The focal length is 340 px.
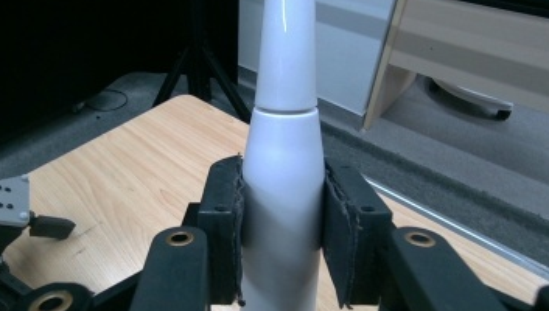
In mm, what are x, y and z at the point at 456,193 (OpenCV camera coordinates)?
(663, 141, 1276)

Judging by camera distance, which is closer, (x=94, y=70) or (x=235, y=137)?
(x=235, y=137)

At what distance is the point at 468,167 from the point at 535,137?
41.6cm

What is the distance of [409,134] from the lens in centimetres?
148.6

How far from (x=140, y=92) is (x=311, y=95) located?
5.792ft

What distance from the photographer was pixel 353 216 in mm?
78

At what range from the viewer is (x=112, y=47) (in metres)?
1.500

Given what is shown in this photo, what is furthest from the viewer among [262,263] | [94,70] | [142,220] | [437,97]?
[437,97]

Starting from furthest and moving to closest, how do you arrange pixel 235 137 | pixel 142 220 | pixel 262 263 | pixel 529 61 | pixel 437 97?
pixel 437 97 > pixel 529 61 > pixel 235 137 > pixel 142 220 > pixel 262 263

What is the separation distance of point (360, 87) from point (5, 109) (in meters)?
1.412

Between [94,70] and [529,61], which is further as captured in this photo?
[94,70]

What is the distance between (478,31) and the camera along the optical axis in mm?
1103

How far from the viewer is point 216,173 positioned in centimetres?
9.4

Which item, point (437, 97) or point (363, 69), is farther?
point (437, 97)

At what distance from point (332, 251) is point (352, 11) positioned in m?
1.325

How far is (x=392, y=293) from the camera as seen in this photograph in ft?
0.237

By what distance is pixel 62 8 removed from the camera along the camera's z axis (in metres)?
1.259

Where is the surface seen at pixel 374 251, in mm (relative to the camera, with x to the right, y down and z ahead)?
(22, 22, 78)

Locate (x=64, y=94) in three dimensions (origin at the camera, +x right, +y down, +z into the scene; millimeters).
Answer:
(-914, -268, 1407)

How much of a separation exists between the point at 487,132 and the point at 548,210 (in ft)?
1.387

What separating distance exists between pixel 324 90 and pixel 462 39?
55.1cm

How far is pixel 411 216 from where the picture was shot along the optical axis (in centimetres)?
41.7

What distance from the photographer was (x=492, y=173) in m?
1.333
